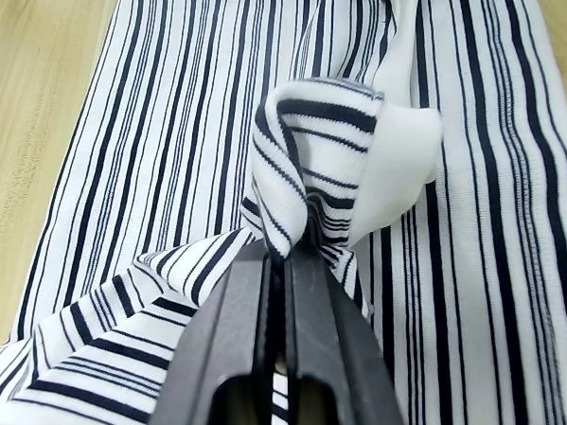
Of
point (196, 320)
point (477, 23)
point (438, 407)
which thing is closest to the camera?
point (196, 320)

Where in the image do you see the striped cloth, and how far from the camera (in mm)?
[310, 176], 82 mm

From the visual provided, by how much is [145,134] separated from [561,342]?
21.7cm

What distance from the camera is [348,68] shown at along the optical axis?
155 mm

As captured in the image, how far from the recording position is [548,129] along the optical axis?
115mm

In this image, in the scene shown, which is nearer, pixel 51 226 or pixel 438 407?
pixel 438 407

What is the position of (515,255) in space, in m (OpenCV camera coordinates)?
(0.086, 0.016, 0.104)

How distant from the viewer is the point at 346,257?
0.092 meters

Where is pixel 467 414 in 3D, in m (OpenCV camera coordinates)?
(0.061, 0.067, 0.090)

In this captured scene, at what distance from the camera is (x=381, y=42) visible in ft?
0.511

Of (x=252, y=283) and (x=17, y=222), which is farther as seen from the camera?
(x=17, y=222)

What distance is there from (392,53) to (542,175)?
9.0cm

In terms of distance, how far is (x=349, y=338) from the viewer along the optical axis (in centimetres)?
5.8

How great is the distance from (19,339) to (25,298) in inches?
0.86

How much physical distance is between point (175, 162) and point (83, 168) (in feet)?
0.210

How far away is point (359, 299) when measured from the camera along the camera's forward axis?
93 mm

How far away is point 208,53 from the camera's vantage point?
0.624 ft

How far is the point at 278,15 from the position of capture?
0.606ft
